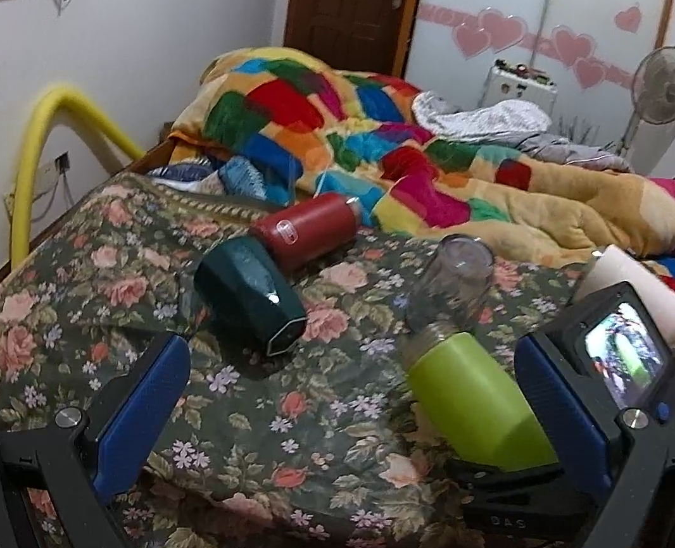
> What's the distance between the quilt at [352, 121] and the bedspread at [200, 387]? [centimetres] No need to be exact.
83 centimetres
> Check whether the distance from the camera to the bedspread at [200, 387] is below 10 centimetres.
no
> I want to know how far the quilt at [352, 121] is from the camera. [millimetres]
947 millimetres
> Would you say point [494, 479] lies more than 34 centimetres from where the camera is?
no
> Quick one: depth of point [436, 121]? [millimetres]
1013 millimetres
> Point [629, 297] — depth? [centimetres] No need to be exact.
15 centimetres
